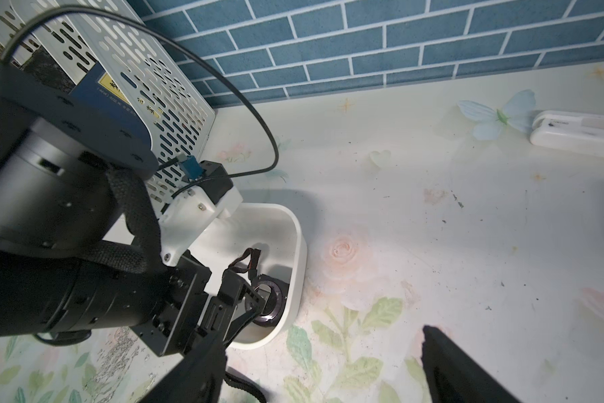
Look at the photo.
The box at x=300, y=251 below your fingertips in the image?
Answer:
no
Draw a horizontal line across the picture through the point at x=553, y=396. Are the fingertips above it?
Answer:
yes
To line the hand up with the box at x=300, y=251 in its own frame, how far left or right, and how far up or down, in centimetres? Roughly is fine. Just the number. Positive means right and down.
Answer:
[-2, 8]
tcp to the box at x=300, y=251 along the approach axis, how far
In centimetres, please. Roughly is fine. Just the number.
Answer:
17
